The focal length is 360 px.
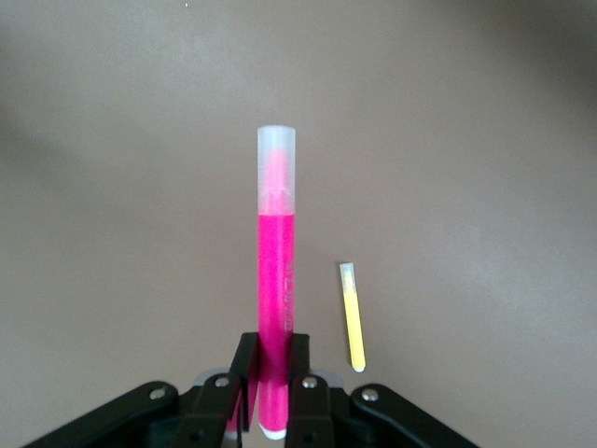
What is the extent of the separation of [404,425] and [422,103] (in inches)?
15.26

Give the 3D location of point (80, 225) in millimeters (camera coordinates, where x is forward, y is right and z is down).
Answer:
(422, -259, 0)

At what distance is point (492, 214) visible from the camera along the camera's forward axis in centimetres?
42.6

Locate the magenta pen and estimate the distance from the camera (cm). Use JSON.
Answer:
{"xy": [276, 260], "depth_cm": 13.7}

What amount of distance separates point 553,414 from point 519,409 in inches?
1.75

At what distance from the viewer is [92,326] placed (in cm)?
43.3

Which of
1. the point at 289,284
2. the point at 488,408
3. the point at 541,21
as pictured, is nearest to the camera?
the point at 289,284

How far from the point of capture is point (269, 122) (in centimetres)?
41.3

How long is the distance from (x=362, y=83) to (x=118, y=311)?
39.4cm

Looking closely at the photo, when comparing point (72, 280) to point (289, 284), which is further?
point (72, 280)

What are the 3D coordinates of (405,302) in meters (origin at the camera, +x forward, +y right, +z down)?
(0.435, 0.126, 0.093)

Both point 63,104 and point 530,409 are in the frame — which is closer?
point 63,104

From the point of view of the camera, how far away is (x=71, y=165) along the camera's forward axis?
41.5cm

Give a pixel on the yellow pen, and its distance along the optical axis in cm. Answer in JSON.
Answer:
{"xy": [353, 316], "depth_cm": 42.7}

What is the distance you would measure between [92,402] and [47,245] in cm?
20.2

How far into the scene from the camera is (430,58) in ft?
1.339

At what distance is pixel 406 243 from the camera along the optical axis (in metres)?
0.428

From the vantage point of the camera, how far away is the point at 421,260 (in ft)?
1.411

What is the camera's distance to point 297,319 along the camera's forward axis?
17.10 inches
